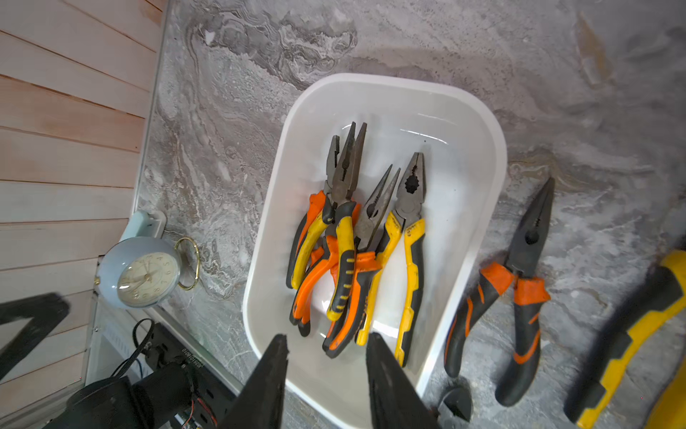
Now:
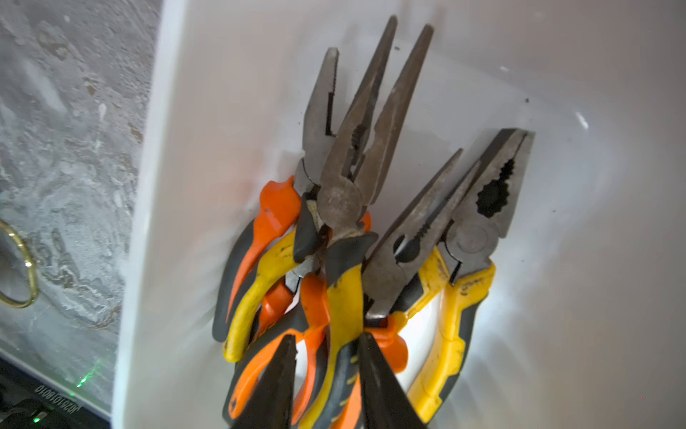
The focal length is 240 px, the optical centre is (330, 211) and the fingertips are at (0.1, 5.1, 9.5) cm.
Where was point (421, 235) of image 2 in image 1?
[377, 203]
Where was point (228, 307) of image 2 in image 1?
[294, 257]
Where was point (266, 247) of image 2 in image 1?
[312, 222]
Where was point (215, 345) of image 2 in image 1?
[288, 292]
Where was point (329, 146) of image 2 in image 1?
[334, 170]
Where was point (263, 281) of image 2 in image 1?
[310, 235]
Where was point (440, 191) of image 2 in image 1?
[386, 183]
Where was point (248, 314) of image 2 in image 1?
[304, 257]
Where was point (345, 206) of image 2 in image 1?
[341, 191]
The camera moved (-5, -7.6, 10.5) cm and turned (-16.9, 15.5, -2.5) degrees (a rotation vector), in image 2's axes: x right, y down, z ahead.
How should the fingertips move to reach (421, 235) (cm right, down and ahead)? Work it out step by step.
Same point in image 1: (377, 203)
Lens distortion: small
Corrected for the turn = (377, 203) rotated by (16.9, -15.5, 2.5) degrees = (314, 130)
Shift in x = 314 - 421 = -107 px
Pixels from centre = 314 - 330 = -16 px
Depth = (focal length * move right - pixels from centre * move ahead) / shift = (240 * (-5) - (-16) * 10.5) / (-107) = (-1200 - (-168)) / (-107) = -1032 / (-107) = 9.6 cm
Right of the camera = (x - centre x) * depth / focal length = (421 - 330) * 9.6 / 240 = 3.6 cm
Down from the camera = (y - centre y) * depth / focal length = (235 - 211) * 9.6 / 240 = 1.0 cm
Offset = (right, down, depth) - fingertips = (3.6, 1.0, 9.6) - (0.1, 5.1, 9.5) = (3.5, -4.1, 0.1) cm
Would closing now pinch that exact spot? no
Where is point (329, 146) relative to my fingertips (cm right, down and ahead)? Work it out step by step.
Same point in image 1: (334, 170)
Lens distortion: small
Corrected for the turn = (334, 170) rotated by (16.9, -15.5, 2.5) degrees = (268, 86)
Shift in x = 268 - 329 = -61 px
Pixels from centre = 268 - 330 = -62 px
Depth = (focal length * move right - pixels from centre * move ahead) / shift = (240 * (-5) - (-62) * 10.5) / (-61) = (-1200 - (-651)) / (-61) = -549 / (-61) = 9.0 cm
Right of the camera = (x - centre x) * depth / focal length = (329 - 330) * 9.0 / 240 = 0.0 cm
Down from the camera = (y - centre y) * depth / focal length = (146 - 211) * 9.0 / 240 = -2.4 cm
Offset = (right, down, depth) - fingertips = (0.0, -2.4, 9.0) - (0.1, 5.1, 9.5) = (-0.1, -7.5, -0.5) cm
Would closing now pinch that exact spot? no
